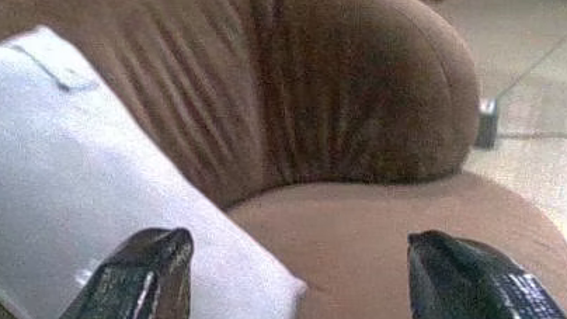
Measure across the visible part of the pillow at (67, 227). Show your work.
True size ≈ 20.5 cm
Edge pixels: (0, 301), (149, 140)
Size in pixels = √((149 - 0)² + (301 - 140)²) = 219 px
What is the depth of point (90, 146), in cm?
50.5
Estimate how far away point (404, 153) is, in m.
0.831
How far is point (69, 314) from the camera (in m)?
0.071
